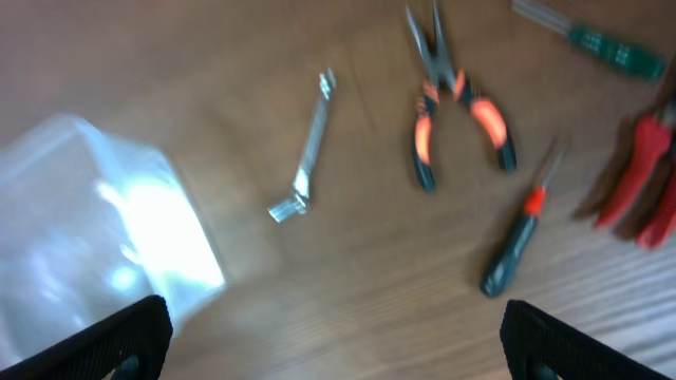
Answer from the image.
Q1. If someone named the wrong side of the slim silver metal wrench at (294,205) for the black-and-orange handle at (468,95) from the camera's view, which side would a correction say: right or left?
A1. Right

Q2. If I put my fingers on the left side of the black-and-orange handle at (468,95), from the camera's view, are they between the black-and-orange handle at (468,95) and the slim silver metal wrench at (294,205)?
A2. Yes

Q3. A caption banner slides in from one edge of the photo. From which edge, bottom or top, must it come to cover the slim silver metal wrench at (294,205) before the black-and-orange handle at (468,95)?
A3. Bottom

